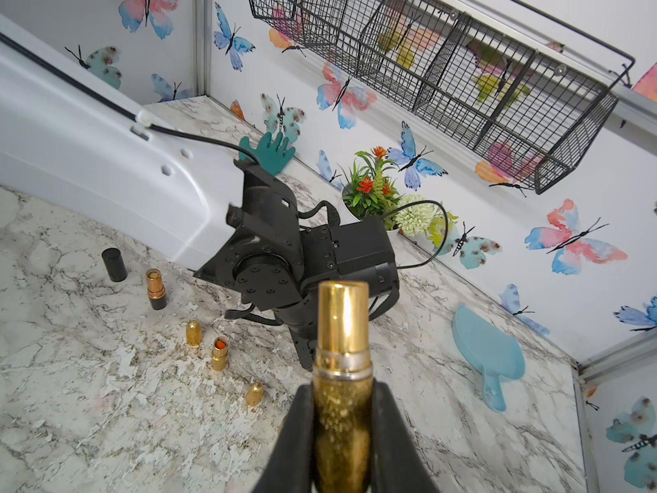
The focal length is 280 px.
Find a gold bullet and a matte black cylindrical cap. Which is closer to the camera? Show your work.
Gold bullet: pixel (343, 362), depth ≈ 7.7 cm
Matte black cylindrical cap: pixel (113, 259), depth ≈ 35.4 cm
Compare the depths: 7.7 < 35.4
Closer to the camera: gold bullet
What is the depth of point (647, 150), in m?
0.43
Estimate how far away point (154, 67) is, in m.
0.69
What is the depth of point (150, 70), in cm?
68.4
